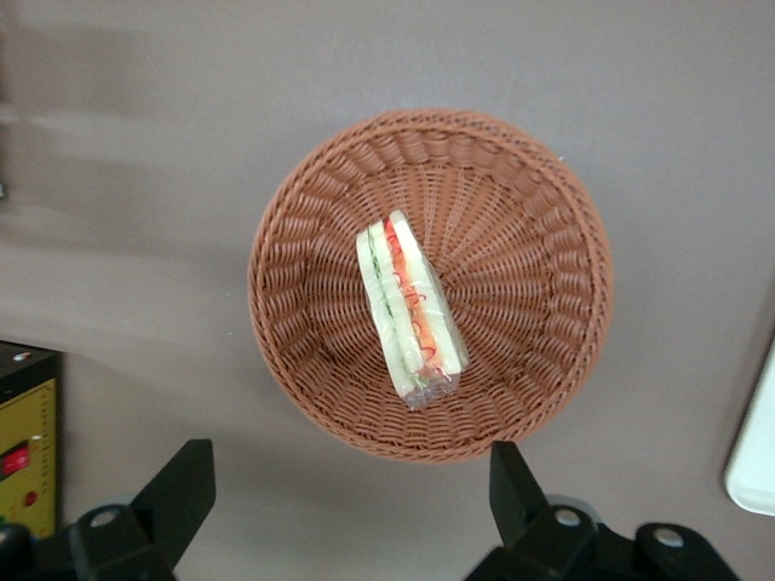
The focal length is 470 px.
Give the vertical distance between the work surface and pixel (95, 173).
~0 mm
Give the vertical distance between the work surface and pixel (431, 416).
~25 mm
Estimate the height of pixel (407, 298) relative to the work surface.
~93 mm
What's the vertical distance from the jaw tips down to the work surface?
~280 mm
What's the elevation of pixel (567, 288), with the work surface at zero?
~32 mm
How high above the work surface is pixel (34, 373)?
~38 mm
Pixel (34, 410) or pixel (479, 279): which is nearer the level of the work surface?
pixel (479, 279)
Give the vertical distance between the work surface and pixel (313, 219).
~25 mm
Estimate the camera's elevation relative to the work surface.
~426 mm
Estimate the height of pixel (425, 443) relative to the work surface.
~49 mm
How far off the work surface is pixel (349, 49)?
~0 mm
